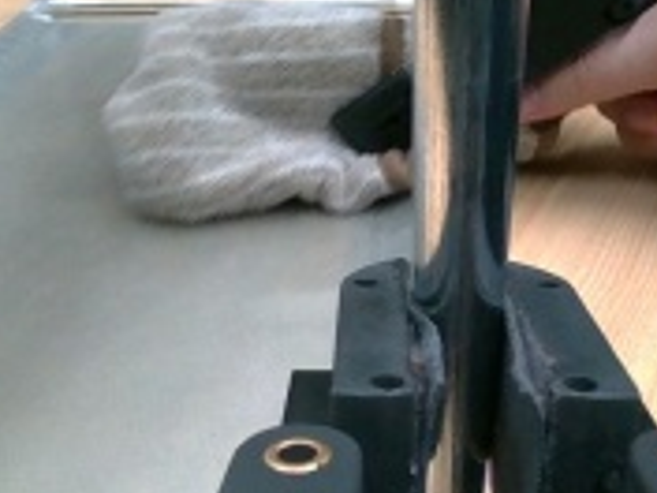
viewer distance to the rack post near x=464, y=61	3.1 inches.
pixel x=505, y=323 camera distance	3.6 inches.
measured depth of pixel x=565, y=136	14.7 inches.
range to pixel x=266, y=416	8.9 inches.
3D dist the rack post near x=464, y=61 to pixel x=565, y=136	12.3 inches.
